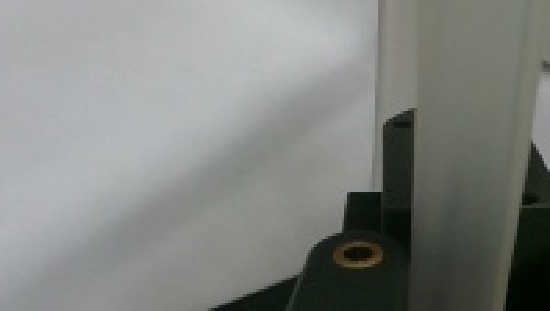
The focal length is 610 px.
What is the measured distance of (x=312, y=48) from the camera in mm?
321

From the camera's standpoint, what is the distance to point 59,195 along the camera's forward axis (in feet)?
0.827

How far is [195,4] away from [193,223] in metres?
0.149

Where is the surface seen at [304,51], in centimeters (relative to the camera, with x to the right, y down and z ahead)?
(1.6, -5.5, 31.8)

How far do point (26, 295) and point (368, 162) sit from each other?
0.137m

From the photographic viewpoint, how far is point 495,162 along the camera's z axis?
0.064 metres

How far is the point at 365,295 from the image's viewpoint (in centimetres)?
6.7

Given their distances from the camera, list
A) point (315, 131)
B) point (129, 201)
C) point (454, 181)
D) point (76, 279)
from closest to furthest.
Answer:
point (454, 181)
point (76, 279)
point (129, 201)
point (315, 131)

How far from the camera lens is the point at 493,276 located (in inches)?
2.79

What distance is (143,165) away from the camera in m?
0.263

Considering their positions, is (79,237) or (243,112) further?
(243,112)

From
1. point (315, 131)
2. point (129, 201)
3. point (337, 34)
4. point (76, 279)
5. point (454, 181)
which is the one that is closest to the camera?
point (454, 181)

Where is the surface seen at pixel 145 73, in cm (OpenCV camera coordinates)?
(-5.9, -3.9, 30.2)

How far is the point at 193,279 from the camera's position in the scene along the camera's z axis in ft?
0.744

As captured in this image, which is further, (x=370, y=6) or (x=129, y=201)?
(x=370, y=6)

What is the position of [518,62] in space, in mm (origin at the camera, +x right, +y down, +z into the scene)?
(25, -10, 59)

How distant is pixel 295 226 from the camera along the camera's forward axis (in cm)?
24.3

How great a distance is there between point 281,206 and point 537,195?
0.570ft

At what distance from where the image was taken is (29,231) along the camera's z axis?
241mm

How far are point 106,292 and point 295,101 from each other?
0.396 ft

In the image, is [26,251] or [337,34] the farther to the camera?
[337,34]

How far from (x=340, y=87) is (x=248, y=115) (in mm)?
49

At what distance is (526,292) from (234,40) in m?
0.263
